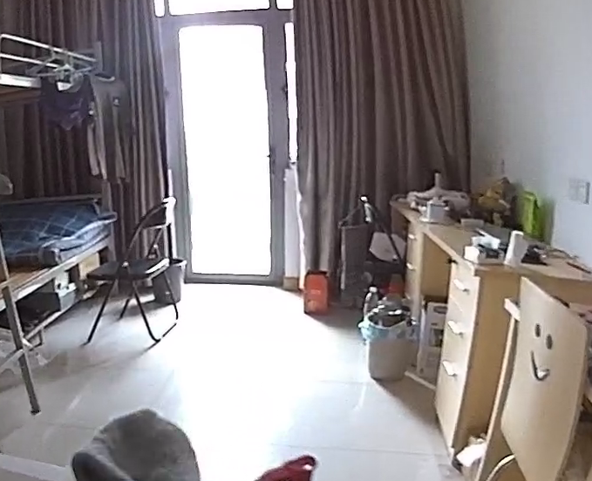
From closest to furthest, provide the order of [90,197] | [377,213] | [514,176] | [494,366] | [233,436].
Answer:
[494,366]
[233,436]
[514,176]
[377,213]
[90,197]

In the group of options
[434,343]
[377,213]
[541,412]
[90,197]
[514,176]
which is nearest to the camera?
[541,412]

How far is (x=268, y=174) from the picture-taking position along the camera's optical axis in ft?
12.519

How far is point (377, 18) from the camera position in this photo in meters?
3.446

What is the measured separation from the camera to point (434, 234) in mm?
2278

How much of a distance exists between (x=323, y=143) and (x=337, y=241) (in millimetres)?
667

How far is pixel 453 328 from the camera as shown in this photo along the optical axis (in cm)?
188.7

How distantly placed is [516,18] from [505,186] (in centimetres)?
90.6

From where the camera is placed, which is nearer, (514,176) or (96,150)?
(514,176)

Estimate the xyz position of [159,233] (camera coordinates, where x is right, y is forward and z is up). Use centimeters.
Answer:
(-83.1, 321.8, 5.4)

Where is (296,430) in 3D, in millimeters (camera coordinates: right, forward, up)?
(18, 2026, -740)

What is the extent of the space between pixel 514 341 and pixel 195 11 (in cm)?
324.6

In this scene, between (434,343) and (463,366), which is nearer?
(463,366)

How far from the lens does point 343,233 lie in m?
3.209

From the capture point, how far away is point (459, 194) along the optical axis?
2.915 meters

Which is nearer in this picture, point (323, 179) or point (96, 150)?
point (96, 150)

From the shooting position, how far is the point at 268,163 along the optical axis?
12.479 feet

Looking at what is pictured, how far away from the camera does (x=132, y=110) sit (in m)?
3.528

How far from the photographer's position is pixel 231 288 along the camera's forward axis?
381.1 cm

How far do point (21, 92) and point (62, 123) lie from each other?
294 mm

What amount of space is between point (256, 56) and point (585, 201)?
2.502 metres

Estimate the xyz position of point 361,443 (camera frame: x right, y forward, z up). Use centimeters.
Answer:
(27.5, 195.9, -76.1)

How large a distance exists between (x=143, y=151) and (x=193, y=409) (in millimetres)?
2062
